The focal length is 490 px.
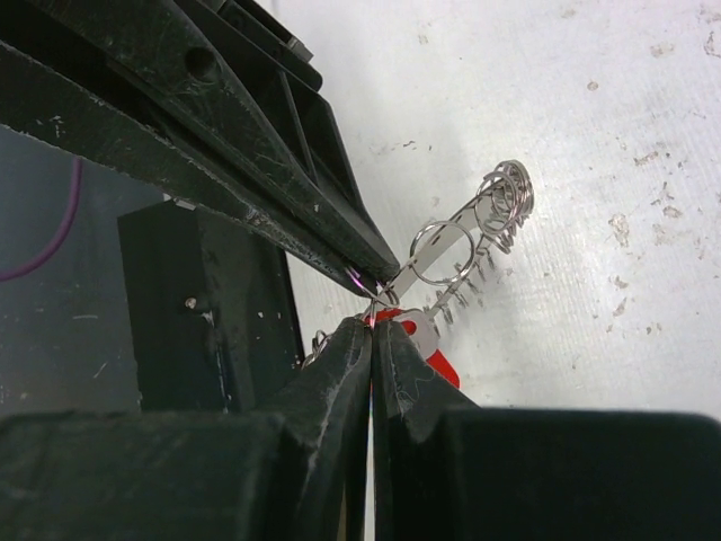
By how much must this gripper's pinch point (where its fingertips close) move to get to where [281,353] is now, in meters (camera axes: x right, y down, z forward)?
(-0.060, 0.042, 0.206)

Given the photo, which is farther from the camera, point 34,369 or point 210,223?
point 34,369

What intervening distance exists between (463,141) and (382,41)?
10.5cm

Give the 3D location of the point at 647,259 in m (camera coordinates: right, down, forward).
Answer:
(0.181, -0.007, 0.299)

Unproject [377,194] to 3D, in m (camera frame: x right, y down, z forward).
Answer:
(0.013, -0.055, 0.354)

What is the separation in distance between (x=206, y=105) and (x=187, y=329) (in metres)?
0.28

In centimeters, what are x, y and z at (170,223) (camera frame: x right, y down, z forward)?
(-15.0, -3.7, 39.4)

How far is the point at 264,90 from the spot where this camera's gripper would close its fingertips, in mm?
88

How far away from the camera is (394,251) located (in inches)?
13.56

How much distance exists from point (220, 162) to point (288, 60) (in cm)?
5.6

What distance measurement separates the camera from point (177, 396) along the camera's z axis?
0.37m

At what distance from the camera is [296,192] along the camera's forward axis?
0.14 metres

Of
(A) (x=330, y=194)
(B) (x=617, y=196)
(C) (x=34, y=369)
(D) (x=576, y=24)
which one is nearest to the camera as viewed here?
(A) (x=330, y=194)

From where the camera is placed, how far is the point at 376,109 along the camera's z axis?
0.36m

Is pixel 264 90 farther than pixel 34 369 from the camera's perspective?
No

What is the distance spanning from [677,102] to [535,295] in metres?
0.16

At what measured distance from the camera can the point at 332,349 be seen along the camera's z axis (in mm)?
112

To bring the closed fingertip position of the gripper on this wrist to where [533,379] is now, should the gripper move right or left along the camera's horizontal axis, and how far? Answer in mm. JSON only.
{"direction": "right", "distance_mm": 107}

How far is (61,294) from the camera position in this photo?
0.42 metres

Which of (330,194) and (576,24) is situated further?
(576,24)

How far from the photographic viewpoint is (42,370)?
0.41 m

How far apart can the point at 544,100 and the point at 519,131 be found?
0.03 m

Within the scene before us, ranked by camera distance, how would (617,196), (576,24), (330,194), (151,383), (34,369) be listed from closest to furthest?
1. (330,194)
2. (617,196)
3. (576,24)
4. (151,383)
5. (34,369)

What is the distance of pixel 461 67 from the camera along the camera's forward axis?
0.35 metres

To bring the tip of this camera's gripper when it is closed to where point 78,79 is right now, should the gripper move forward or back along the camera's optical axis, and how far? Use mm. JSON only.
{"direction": "back", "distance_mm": 26}

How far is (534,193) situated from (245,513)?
1.055 feet

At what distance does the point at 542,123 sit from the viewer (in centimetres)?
33.0
